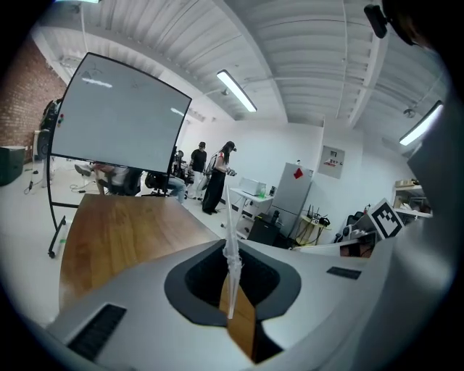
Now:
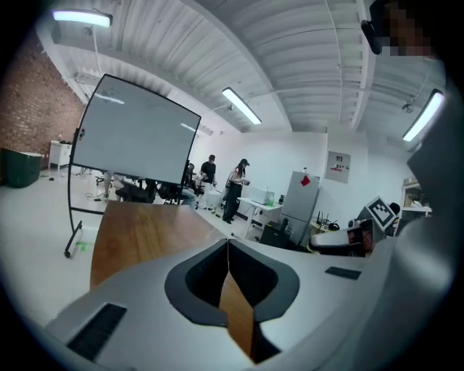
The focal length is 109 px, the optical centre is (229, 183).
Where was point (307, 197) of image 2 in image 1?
[299, 190]
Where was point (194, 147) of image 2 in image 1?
[184, 133]
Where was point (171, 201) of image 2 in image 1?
[158, 190]
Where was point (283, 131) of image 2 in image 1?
[278, 121]
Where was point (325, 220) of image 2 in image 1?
[315, 214]
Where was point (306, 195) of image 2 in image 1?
[298, 188]
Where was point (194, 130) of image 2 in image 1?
[183, 114]
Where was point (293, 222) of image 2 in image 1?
[284, 214]
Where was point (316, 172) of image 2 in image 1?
[309, 165]
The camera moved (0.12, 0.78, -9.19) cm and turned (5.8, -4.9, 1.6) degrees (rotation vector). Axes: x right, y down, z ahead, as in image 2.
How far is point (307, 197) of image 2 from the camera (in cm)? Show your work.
Same point in image 1: (299, 190)
Lens distortion: too large to triangulate
Depth by eye: about 175.4 cm
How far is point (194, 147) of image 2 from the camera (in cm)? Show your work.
Same point in image 1: (184, 133)
Lens distortion: too large to triangulate
Depth by eye: about 575.1 cm
